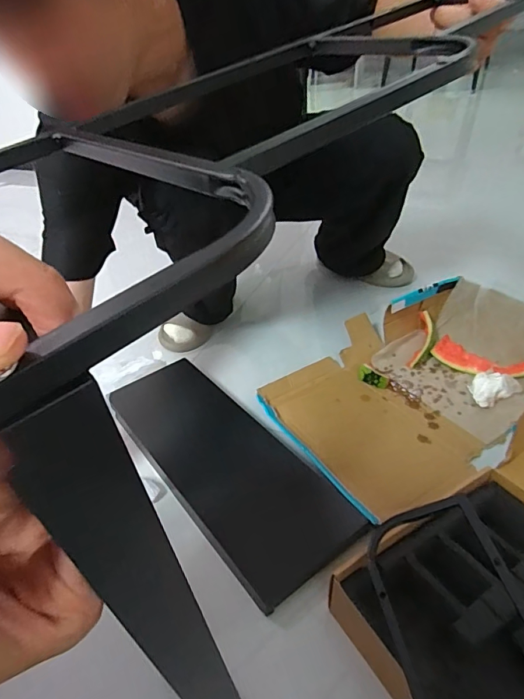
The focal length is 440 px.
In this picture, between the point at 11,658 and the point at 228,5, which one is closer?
the point at 11,658

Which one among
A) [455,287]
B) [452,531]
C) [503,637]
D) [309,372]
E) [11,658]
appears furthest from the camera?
[455,287]

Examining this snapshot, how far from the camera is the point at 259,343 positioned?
3.075 feet

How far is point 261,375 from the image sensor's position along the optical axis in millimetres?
879

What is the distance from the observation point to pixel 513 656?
0.438 metres

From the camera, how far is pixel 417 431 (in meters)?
0.720

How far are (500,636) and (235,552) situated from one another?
30.5 centimetres

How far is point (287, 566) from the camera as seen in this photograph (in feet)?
1.757

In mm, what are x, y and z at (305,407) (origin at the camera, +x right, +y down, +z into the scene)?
(75, 103, 775)

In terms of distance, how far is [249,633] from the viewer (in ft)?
1.578

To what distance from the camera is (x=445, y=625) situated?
0.471 meters

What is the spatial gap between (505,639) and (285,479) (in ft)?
0.983

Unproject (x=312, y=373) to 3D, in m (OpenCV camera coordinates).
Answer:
(0.093, 0.047, 0.835)

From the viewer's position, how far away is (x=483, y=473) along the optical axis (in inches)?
22.28

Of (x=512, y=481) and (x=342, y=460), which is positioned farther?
(x=342, y=460)

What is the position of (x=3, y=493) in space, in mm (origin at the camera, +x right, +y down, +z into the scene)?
(-68, 38, 111)

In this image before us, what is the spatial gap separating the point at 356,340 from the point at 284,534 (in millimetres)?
440

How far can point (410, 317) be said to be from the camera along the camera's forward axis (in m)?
0.920

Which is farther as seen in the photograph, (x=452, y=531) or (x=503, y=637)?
(x=452, y=531)

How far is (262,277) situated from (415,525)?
0.871m

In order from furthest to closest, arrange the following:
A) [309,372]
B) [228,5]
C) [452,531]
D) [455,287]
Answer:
[455,287], [309,372], [228,5], [452,531]

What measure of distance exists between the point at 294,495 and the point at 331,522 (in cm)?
6.3

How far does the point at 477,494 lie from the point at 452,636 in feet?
0.549
